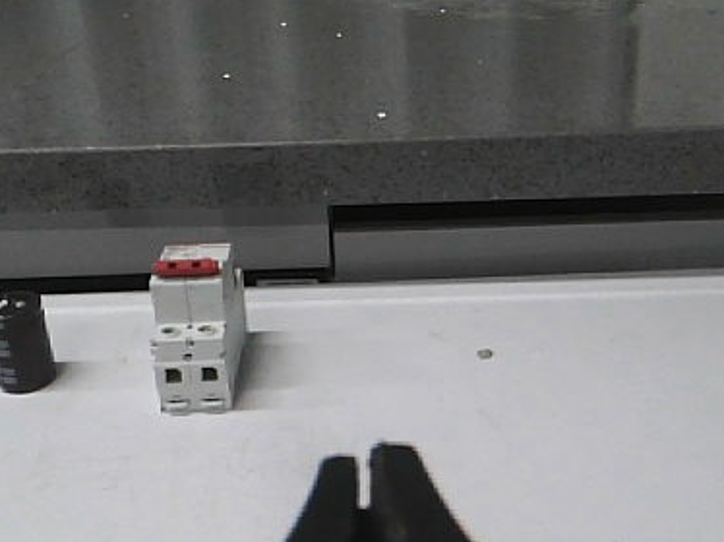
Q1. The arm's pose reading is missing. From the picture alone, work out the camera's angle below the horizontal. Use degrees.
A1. 26°

